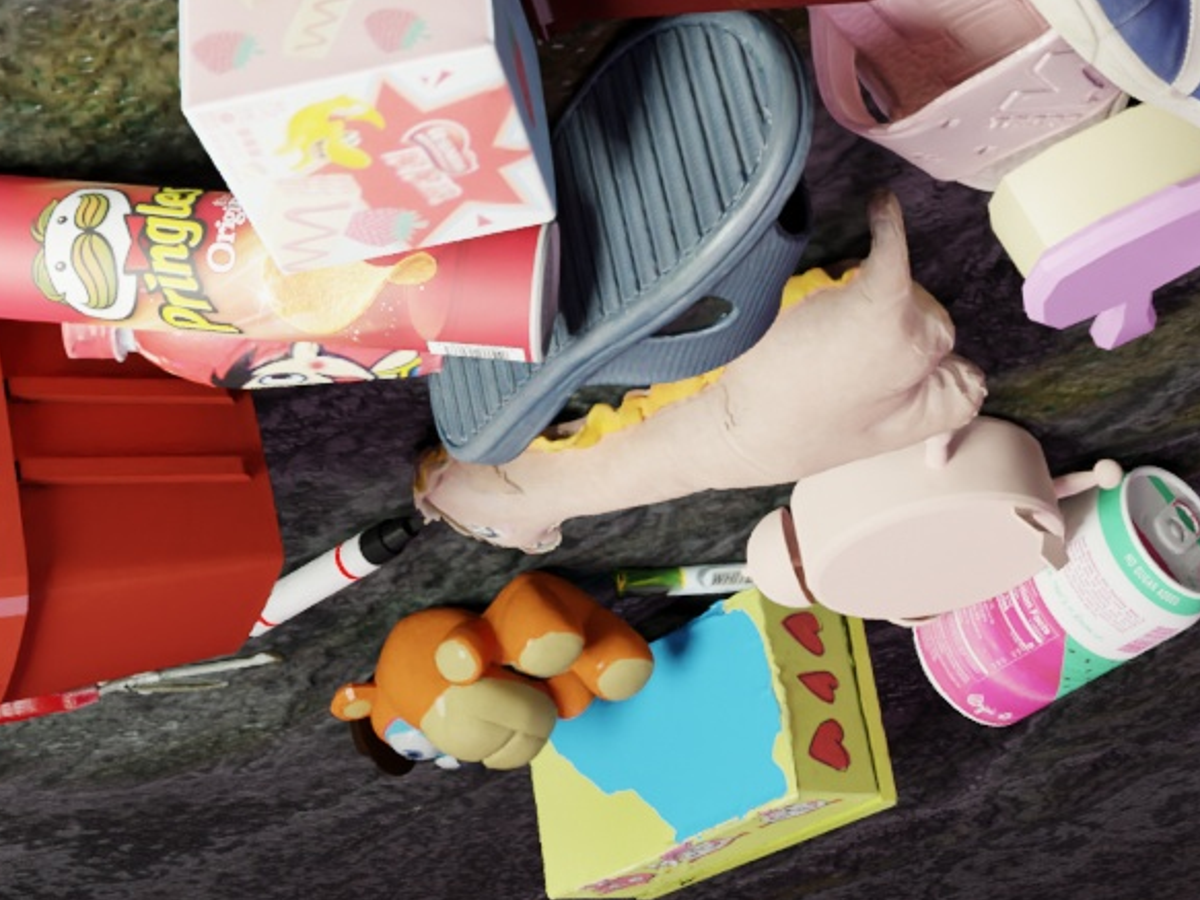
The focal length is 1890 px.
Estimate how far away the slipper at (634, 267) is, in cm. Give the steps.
Opposite edges: (728, 13), (505, 462)
Real span parallel to the image plane ≈ 18.4 cm
Apparent span = √((728 − 505)² + (462 − 13)²) = 501 px
Distance from the camera = focal length × real span / apparent span = 1890 × 18.4 / 501 = 69.4 cm
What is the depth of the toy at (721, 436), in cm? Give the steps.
Opposite edges: (418, 509), (906, 219)
Real span parallel to the image plane ≈ 24.4 cm
Apparent span = √((906 − 418)² + (509 − 219)²) = 568 px
Distance from the camera = focal length × real span / apparent span = 1890 × 24.4 / 568 = 81.2 cm
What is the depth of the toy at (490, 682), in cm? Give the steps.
Opposite edges: (365, 752), (599, 603)
Real span parallel to the image plane ≈ 14.7 cm
Apparent span = √((599 − 365)² + (752 − 603)²) = 277 px
Distance from the camera = focal length × real span / apparent span = 1890 × 14.7 / 277 = 100.3 cm
